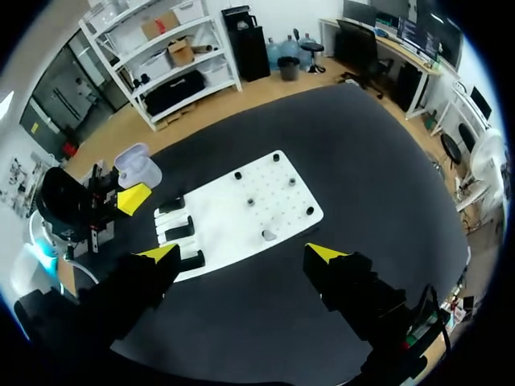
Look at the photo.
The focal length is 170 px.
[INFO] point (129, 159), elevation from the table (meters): 0.18
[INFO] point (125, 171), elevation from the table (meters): 0.18
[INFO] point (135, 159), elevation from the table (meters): 0.18
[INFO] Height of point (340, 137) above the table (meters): 0.00
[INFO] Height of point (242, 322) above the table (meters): 0.00
